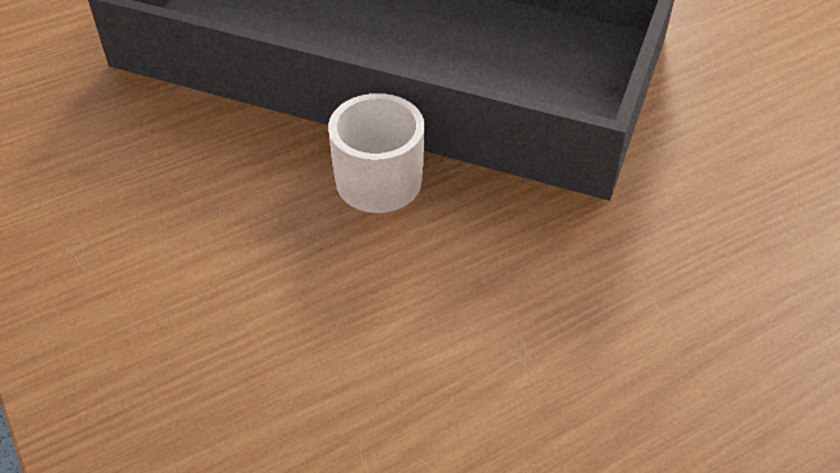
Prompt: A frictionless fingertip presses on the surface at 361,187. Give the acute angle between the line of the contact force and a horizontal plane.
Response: 2 deg.

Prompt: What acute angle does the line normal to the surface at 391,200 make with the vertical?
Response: 87 deg.

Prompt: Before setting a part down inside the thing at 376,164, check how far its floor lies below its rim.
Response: 40 mm.

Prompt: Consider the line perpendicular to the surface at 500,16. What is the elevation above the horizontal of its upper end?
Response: 90 deg.

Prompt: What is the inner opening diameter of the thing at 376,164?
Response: 43 mm.

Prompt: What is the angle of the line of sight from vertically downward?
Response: 40 deg.

